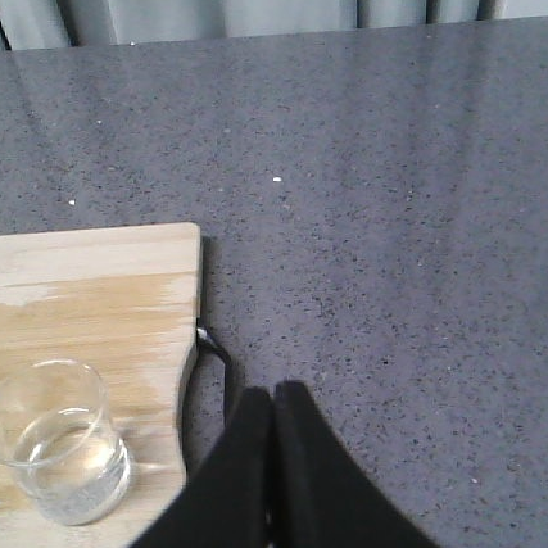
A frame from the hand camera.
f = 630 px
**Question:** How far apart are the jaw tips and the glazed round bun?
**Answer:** Not found

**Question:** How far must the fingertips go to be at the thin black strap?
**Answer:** 235 mm

